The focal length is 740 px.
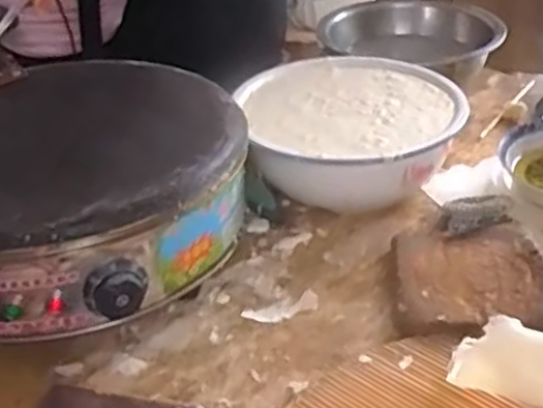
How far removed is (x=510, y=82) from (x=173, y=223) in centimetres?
68.1

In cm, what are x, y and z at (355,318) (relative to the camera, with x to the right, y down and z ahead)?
(8.3, 10.9, 72.3)

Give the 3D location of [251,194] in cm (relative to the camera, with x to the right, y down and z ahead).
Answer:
(-2.1, -1.3, 87.0)

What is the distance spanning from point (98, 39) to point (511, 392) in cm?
84.7

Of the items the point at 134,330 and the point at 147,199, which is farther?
the point at 134,330

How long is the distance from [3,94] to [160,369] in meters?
0.349

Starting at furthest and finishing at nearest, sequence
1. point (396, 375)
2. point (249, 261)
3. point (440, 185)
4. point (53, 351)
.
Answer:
point (440, 185), point (249, 261), point (53, 351), point (396, 375)

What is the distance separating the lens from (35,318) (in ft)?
2.198

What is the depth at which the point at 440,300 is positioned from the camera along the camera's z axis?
70.4 centimetres

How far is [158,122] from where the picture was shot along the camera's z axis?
2.888 feet

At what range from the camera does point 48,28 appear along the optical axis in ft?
3.645

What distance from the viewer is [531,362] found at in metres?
0.560

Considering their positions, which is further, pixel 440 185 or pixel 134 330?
pixel 440 185

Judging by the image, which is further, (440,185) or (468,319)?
(440,185)

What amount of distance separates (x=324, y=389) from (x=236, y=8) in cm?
68.9

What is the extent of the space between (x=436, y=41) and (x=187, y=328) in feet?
2.282

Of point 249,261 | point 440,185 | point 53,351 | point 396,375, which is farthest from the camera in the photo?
point 440,185

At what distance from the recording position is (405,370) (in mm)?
649

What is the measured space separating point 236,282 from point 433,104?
0.331 meters

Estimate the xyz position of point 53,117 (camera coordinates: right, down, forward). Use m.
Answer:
(-0.226, -0.093, 0.793)

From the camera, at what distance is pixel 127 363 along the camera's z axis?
69.4 cm

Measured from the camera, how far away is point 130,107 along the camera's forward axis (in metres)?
0.866

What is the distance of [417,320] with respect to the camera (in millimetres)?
691
